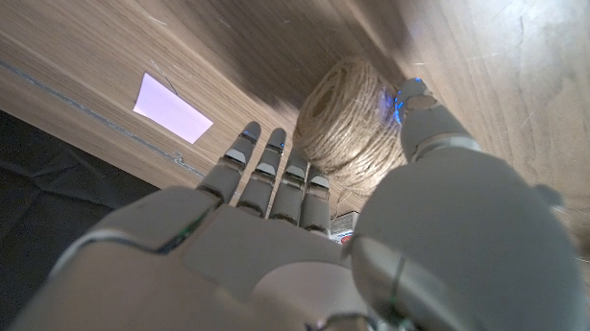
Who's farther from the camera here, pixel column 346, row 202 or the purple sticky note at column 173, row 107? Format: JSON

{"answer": "pixel column 346, row 202"}

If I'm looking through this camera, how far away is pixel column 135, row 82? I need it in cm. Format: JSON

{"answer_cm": 23.9}

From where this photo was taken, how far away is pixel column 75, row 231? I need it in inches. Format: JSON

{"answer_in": 18.7}

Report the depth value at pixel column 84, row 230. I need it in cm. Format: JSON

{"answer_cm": 48.2}

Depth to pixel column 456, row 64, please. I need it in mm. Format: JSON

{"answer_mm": 130}

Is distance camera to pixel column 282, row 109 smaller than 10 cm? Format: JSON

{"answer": false}

